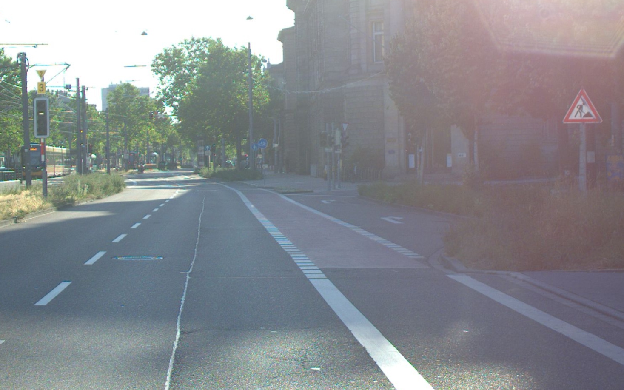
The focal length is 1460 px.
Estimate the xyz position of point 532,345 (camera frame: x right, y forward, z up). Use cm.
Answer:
(182, 1212, -124)

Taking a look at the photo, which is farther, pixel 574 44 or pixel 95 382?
pixel 574 44

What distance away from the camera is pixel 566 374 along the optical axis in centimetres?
1058

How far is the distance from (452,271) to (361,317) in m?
5.83

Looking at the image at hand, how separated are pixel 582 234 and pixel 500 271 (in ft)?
8.69

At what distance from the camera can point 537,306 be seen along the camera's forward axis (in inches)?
601

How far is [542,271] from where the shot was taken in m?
19.0

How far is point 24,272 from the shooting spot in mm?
19400

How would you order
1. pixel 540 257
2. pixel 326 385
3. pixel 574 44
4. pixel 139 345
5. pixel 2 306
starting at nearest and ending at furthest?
pixel 326 385 < pixel 139 345 < pixel 2 306 < pixel 540 257 < pixel 574 44

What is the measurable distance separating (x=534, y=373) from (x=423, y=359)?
3.28 ft

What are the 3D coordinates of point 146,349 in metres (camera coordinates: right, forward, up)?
(-1.32, 11.66, -1.23)

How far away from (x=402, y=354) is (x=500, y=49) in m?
36.3

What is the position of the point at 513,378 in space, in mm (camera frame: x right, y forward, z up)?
(1412, 10292, -1279)

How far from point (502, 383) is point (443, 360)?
3.71 ft

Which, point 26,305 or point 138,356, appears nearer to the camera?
point 138,356

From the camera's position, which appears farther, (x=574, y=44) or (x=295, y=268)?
(x=574, y=44)

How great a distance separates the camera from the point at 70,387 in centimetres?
975

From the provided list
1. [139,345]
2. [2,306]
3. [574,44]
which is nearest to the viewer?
[139,345]

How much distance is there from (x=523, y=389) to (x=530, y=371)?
84cm

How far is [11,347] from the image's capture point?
11818 mm

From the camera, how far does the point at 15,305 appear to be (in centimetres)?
1513

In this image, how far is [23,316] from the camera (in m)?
14.1

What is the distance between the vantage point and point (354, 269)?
20284mm
